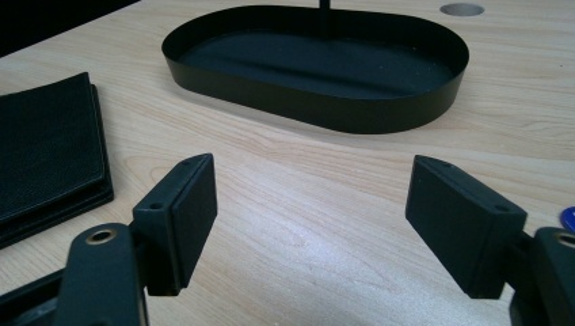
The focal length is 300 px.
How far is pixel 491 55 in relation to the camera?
28.0 cm

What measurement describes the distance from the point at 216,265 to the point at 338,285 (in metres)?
0.063

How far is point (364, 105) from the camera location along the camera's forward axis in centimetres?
20.0

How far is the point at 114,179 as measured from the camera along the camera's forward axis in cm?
20.9

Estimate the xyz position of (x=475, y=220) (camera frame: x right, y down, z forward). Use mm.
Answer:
(45, 14, 71)

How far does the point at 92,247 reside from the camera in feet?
0.196

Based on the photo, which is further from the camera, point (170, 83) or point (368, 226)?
point (170, 83)

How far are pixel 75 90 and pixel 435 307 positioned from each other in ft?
1.086

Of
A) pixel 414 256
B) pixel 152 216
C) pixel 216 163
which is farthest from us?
pixel 216 163

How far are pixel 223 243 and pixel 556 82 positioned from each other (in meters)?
0.288

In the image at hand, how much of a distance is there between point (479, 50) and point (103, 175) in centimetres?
34.5

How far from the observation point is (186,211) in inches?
2.96

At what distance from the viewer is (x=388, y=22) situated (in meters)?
0.295

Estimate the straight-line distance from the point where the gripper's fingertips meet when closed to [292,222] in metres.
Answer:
0.063

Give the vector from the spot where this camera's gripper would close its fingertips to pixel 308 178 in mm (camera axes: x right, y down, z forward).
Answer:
(5, 4, 79)

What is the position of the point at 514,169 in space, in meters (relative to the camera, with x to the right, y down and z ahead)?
(0.140, 0.004, 0.180)

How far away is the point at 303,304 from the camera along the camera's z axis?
136 millimetres

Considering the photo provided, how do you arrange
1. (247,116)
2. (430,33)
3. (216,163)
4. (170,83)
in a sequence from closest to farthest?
(216,163) < (247,116) < (430,33) < (170,83)

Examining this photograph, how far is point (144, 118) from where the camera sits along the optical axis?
0.260m

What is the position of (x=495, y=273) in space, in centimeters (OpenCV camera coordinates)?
(5.0, 2.7, 7.0)

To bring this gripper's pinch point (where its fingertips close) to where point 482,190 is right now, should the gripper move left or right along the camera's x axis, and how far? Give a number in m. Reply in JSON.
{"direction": "right", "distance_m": 0.041}

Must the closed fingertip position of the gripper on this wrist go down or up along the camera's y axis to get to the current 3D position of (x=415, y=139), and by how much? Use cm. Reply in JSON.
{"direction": "up", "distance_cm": 2.3}

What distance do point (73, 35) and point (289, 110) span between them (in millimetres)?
399

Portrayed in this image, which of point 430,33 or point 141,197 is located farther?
point 430,33

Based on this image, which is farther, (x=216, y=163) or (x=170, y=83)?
(x=170, y=83)

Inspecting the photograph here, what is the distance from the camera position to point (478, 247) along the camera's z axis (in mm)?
70

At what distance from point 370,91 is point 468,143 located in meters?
0.088
